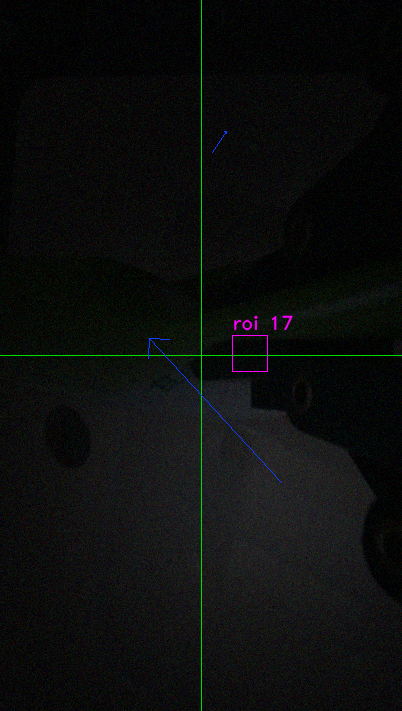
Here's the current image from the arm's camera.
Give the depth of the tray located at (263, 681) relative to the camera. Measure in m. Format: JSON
{"answer_m": 0.239}
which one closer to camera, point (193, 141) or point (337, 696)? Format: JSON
{"answer": "point (337, 696)"}
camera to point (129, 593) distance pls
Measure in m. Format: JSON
{"answer_m": 0.256}
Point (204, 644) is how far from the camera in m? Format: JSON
{"answer_m": 0.256}
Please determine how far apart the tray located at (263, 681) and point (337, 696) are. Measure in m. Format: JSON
{"answer_m": 0.039}
